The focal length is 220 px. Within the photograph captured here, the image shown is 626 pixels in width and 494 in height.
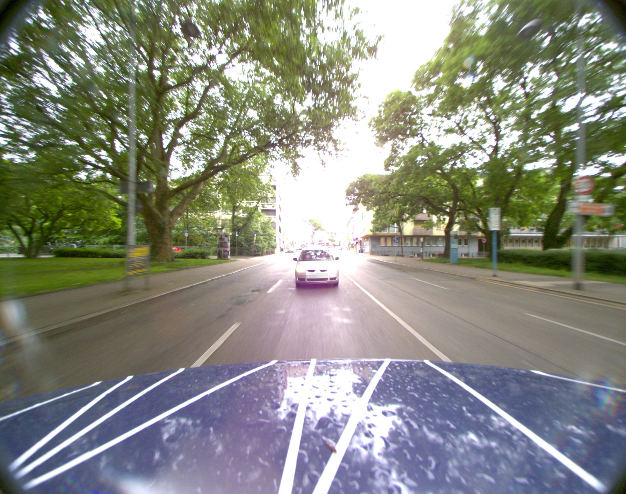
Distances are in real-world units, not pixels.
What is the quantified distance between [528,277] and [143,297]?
16900 mm

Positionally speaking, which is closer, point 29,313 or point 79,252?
point 29,313

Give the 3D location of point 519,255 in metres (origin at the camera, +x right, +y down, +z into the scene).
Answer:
(14.29, 0.44, 15.31)

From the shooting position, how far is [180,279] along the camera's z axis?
1048 cm

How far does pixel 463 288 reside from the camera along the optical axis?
9.02 m

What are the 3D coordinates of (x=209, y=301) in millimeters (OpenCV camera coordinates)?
(-3315, 1659, 6985)

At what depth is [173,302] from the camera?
699cm

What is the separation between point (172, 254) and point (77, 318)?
11161mm

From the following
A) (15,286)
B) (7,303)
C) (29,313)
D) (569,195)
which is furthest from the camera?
(569,195)

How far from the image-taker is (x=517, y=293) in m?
8.23

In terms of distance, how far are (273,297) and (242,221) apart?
28.9 m

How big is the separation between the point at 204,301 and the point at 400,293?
21.3ft

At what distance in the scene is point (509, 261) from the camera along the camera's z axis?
632 inches

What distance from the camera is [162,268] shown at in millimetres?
12937

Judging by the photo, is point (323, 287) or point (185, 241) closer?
point (323, 287)

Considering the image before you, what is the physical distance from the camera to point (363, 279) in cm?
1109

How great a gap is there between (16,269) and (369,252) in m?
42.8

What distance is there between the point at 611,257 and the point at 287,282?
16.0m

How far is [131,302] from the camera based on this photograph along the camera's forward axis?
6.37 metres

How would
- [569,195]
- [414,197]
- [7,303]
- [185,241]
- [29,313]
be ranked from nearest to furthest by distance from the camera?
[29,313] → [7,303] → [569,195] → [414,197] → [185,241]

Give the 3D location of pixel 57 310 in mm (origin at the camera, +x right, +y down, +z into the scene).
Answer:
(-6422, 1528, 5489)

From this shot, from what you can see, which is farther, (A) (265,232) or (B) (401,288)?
(A) (265,232)

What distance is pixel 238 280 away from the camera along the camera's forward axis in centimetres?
1127
